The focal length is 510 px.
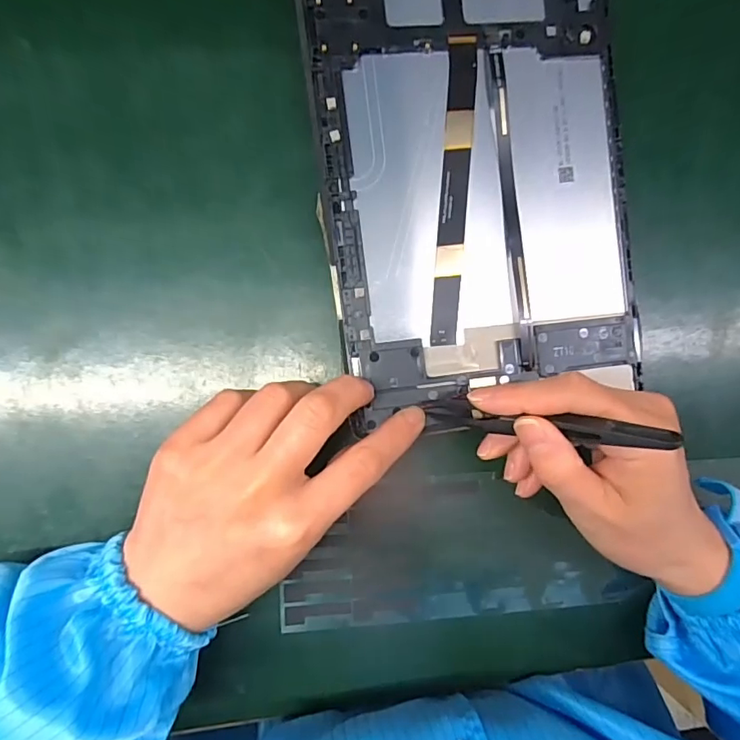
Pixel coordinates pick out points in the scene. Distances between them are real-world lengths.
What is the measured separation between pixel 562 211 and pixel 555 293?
42mm

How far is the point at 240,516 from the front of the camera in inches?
8.04

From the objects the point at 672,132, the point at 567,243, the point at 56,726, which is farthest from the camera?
the point at 672,132

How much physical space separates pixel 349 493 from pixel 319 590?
9.4 cm

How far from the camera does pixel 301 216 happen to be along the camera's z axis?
0.281m

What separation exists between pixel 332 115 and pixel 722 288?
9.33 inches

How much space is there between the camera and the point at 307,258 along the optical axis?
0.282 meters

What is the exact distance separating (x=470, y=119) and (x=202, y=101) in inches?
5.38

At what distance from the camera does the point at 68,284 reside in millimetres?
280

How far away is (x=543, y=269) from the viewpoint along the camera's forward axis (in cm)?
25.6

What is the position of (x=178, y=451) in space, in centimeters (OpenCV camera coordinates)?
(-7.6, 3.4, 21.7)

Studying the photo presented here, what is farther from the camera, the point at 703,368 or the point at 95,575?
the point at 703,368

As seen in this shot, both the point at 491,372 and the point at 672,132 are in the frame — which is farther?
the point at 672,132

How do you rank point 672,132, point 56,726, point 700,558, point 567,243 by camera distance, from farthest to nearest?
point 672,132 > point 567,243 > point 700,558 > point 56,726

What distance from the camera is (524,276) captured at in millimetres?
255

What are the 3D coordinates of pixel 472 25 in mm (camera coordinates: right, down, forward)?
(53, -170, 262)

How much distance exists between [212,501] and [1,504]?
0.466 feet

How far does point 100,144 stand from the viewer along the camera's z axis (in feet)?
0.927

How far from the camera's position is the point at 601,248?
0.259 metres

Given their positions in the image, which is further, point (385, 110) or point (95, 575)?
point (385, 110)

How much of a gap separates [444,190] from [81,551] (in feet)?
0.773

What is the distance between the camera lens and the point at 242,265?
28.3 cm

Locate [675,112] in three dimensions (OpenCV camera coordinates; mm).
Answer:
(180, -151, 292)
